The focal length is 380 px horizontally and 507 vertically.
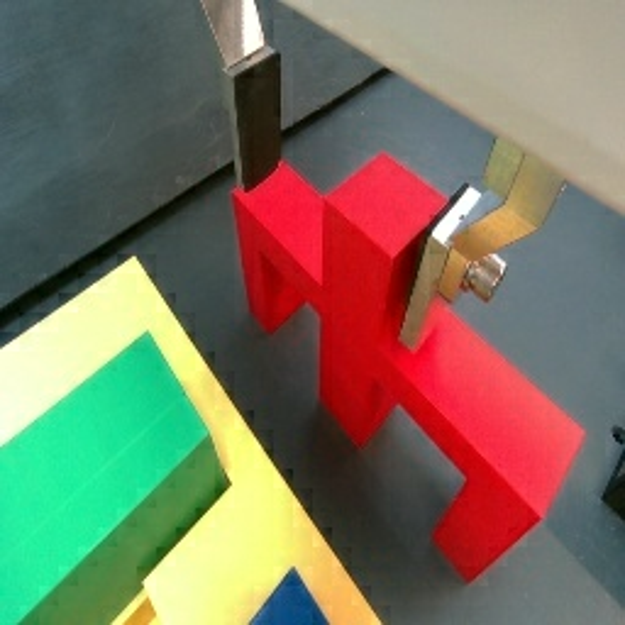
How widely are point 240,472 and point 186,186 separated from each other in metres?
0.19

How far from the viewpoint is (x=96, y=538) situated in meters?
0.10

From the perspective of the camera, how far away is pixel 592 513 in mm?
175

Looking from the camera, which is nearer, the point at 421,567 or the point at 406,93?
the point at 421,567

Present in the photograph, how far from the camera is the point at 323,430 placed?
0.643 feet

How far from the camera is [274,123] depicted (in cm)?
13.9

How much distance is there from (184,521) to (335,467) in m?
0.08

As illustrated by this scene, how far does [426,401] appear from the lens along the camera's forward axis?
0.424 feet

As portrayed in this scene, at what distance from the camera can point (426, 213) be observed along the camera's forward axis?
0.404ft

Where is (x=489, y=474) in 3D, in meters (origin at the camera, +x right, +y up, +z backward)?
(0.058, -0.038, -0.119)

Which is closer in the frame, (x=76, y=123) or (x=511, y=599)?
(x=511, y=599)

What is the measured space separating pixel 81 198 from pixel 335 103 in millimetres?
222

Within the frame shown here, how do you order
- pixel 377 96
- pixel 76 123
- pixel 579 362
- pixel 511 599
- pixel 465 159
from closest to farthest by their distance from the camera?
pixel 511 599, pixel 579 362, pixel 76 123, pixel 465 159, pixel 377 96

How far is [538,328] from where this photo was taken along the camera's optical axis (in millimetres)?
226

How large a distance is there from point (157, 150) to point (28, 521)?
0.698 feet

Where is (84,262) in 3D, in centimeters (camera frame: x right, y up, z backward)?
(-14.9, 2.7, -25.7)

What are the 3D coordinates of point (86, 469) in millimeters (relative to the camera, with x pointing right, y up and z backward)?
(-60, -32, -103)

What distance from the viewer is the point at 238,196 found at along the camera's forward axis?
18.1 cm

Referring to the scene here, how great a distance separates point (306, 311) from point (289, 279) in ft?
0.20

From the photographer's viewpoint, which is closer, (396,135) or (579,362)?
(579,362)

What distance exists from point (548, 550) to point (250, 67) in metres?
0.19

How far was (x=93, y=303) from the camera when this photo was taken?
16.6 centimetres

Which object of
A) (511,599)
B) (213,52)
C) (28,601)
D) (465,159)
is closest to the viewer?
(28,601)
